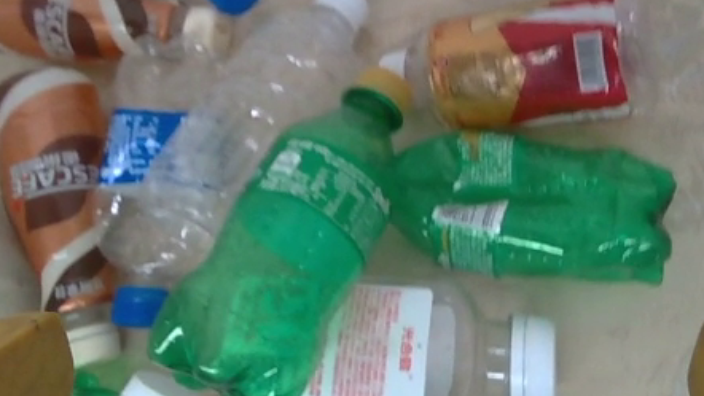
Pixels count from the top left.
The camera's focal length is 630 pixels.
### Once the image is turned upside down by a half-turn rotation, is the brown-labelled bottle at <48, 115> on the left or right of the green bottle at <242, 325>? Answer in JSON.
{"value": "right"}

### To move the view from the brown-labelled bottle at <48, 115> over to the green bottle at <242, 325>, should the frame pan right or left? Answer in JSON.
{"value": "right"}

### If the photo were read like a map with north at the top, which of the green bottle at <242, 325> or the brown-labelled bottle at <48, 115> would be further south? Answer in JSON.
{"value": "the green bottle"}

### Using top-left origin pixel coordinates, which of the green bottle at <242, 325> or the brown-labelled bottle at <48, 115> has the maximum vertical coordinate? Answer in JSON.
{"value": "the green bottle"}

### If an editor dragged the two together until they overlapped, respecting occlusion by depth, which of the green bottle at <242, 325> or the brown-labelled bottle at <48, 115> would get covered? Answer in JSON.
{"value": "the brown-labelled bottle"}

